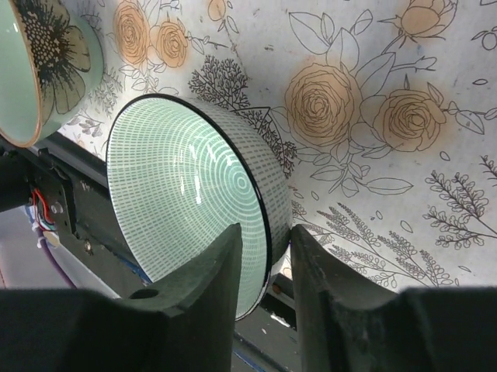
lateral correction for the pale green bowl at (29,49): left
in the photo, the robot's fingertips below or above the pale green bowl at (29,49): below
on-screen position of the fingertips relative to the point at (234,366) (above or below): above
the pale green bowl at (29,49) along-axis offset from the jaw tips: 9.3 centimeters
